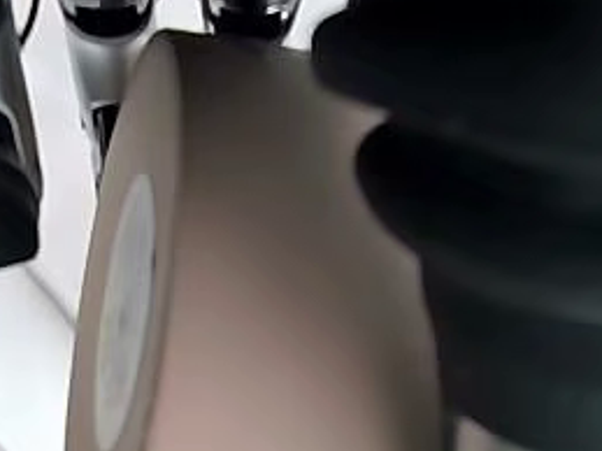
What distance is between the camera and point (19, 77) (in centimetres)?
13.5

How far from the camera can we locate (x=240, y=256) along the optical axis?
0.08 m

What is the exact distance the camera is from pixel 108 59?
0.13m

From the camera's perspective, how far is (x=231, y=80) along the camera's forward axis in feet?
0.31

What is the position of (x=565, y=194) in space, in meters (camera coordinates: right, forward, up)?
(0.019, 0.056, 0.002)

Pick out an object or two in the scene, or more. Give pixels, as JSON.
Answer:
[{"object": "cup", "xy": [259, 382]}]

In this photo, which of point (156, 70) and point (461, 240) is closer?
point (461, 240)

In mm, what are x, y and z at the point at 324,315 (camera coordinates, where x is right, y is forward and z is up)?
(2, 84, -10)

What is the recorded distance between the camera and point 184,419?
80 mm

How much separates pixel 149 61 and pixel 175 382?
0.05 metres

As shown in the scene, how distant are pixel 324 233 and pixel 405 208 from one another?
22 millimetres

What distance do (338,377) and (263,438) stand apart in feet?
0.04

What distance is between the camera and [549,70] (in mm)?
51

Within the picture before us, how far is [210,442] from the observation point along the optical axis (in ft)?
0.27

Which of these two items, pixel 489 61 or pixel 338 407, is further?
pixel 338 407

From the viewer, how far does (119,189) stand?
11.6cm

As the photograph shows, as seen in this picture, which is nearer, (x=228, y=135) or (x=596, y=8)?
(x=596, y=8)
